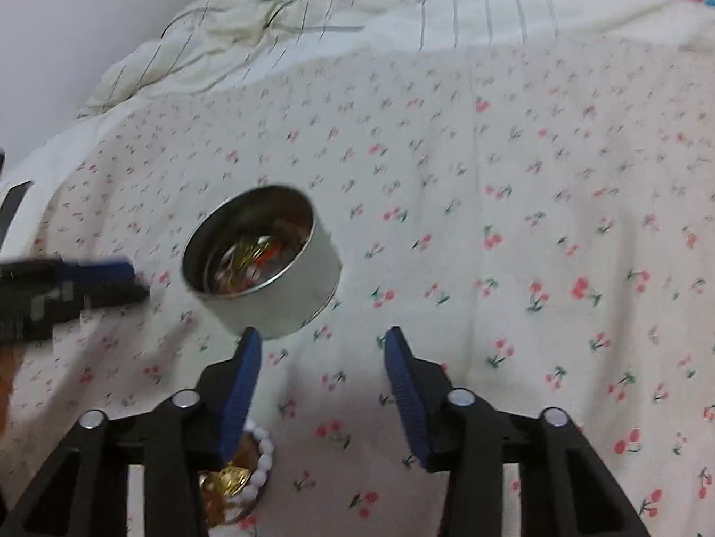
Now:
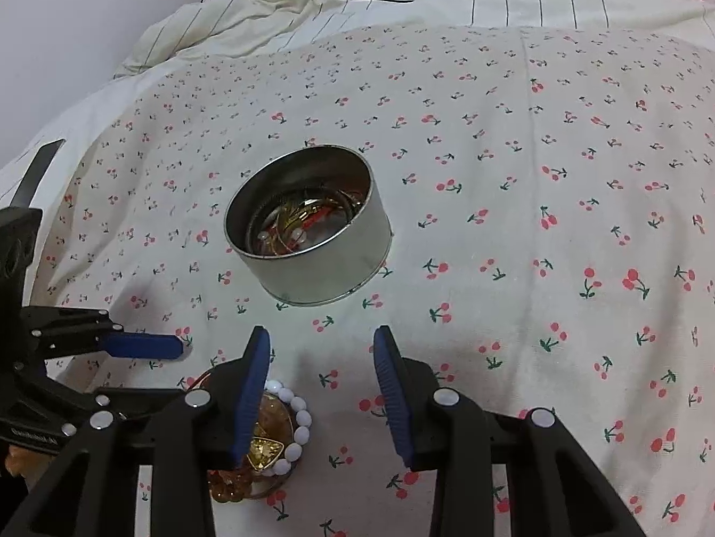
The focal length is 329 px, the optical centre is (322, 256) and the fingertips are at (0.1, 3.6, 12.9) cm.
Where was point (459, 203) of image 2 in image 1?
[405, 231]
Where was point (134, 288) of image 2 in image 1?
[104, 330]
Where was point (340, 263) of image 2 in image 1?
[291, 298]
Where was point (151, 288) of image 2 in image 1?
[120, 330]
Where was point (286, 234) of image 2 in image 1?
[242, 272]
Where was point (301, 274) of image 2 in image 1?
[256, 311]
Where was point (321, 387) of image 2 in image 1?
[280, 417]
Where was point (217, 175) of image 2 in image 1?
[176, 217]
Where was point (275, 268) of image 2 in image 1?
[231, 306]
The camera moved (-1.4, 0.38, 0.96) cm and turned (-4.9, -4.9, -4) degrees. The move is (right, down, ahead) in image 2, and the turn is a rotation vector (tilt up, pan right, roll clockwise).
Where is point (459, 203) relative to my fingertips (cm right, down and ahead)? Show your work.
Same point in image 1: (405, 231)
Lens distortion: too large to triangulate
Depth ≈ 19.5 cm
Right of the camera ≈ 8.7 cm
Down from the camera ≈ -3.3 cm
From the fingertips = (right, down, depth) − fingertips = (8.7, -3.3, 19.5) − (0.1, 3.6, 12.9) = (8.6, -6.9, 6.6) cm
Between the fingers? no
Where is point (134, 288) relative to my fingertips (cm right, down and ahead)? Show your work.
Same point in image 1: (104, 330)
Lens distortion: too large to triangulate
Depth ≈ 28.6 cm
Right of the camera ≈ -18.6 cm
Down from the camera ≈ 3.2 cm
From the fingertips = (right, down, depth) − fingertips = (-18.6, 3.2, 28.6) − (0.1, 3.6, 12.9) = (-18.7, -0.4, 15.7) cm
Between the fingers? no
